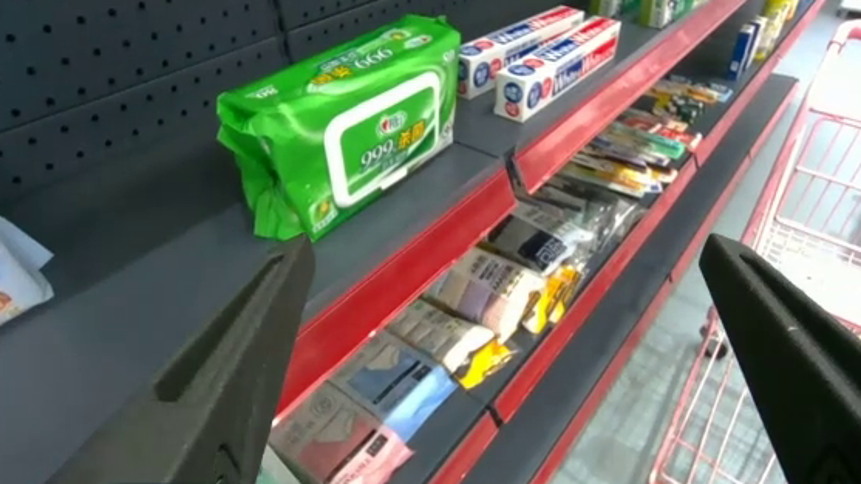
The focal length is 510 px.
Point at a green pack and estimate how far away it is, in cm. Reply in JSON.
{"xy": [350, 124], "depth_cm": 34.2}
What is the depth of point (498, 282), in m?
0.831
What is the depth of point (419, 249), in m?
0.383
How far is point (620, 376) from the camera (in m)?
1.351
